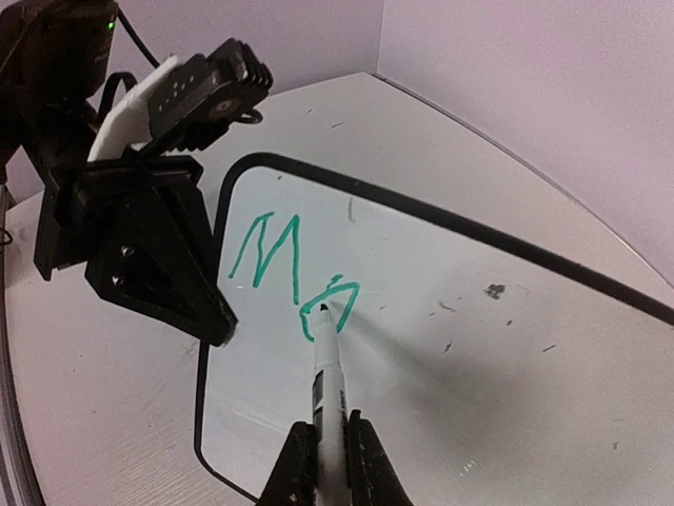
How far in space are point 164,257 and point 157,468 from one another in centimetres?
19.1

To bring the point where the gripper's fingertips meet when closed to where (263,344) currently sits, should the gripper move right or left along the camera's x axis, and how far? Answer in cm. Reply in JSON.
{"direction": "left", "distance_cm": 3.1}

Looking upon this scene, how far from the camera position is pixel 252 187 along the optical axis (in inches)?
5.49

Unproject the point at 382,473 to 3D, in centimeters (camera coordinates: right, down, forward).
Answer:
(1.1, 4.6, 6.6)

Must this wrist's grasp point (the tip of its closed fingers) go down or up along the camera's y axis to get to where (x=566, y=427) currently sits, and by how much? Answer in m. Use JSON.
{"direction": "down", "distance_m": 0.017}

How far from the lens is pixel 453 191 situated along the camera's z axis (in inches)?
17.48

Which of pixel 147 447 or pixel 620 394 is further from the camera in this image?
pixel 147 447

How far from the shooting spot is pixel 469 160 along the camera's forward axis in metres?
0.495

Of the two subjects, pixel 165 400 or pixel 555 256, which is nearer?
pixel 555 256

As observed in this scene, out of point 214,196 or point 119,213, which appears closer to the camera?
point 119,213

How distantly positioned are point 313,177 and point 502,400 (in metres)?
0.110

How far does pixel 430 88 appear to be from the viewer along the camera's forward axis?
0.647 metres

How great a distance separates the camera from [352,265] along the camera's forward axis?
13.1cm

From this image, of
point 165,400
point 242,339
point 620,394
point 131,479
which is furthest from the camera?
point 165,400

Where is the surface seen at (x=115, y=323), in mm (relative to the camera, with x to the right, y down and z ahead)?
(-206, 66, 305)

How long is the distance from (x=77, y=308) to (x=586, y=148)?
2.267 feet

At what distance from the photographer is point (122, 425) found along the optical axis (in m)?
0.244

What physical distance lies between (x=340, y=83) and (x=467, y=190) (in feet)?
1.156

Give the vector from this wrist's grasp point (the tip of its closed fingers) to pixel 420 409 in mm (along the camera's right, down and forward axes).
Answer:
(35, 11, 41)

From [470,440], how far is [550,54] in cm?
54.0

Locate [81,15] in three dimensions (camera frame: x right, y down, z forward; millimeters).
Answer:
(-120, -116, 121)

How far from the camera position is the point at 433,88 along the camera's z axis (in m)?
0.640

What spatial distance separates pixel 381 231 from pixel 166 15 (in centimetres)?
51.9

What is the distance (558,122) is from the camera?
0.457 m

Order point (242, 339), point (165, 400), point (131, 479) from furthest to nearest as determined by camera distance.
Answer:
point (165, 400), point (131, 479), point (242, 339)

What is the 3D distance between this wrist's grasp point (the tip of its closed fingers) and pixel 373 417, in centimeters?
5.6

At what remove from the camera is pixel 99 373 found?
0.271 m
